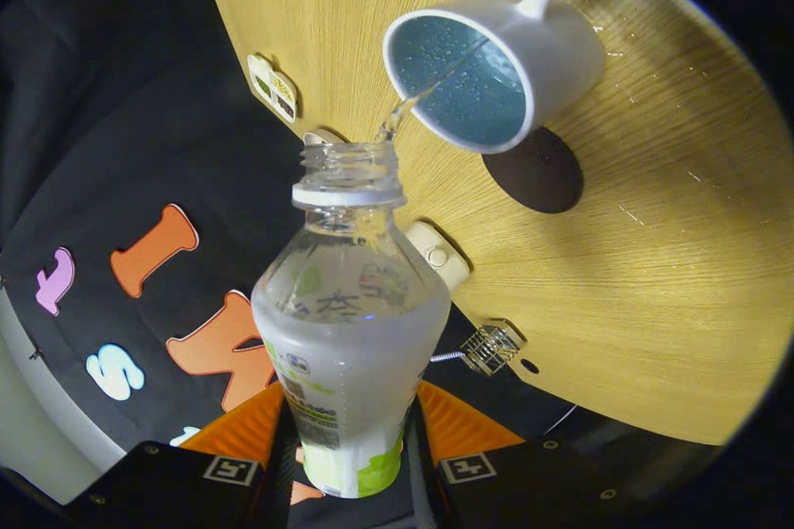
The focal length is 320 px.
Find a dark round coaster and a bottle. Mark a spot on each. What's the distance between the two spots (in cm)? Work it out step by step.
Dark round coaster: at (534, 170), depth ≈ 21.6 cm
Bottle: at (351, 343), depth ≈ 7.5 cm
Gap in the image plane ≈ 17.6 cm
Depth gap = 21.6 - 7.5 = 14.1 cm
Total distance = √(gap in the image plane² + depth gap²) = √(17.6² + 14.1²) = 22.6 cm
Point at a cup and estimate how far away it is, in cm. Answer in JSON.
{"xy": [497, 59], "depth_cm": 14.9}
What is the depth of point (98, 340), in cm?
65.1
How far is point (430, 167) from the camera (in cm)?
33.4
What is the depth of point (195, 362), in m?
0.659
